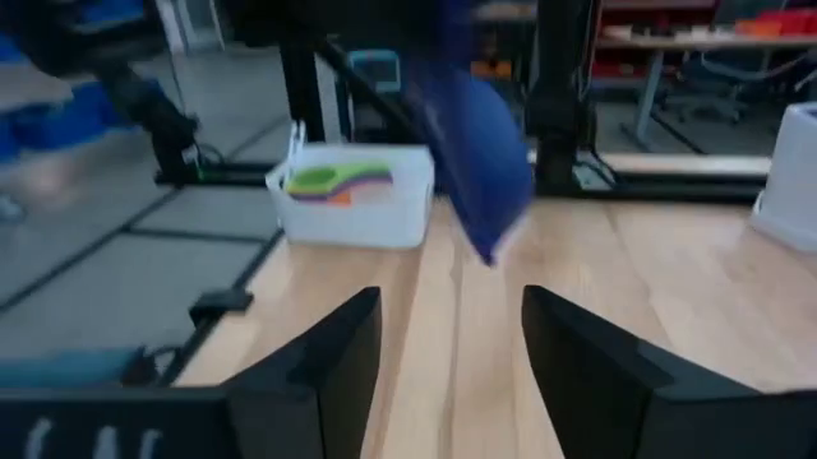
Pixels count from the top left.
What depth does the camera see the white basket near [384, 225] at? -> 0.481 meters
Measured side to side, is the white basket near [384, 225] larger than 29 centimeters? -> no
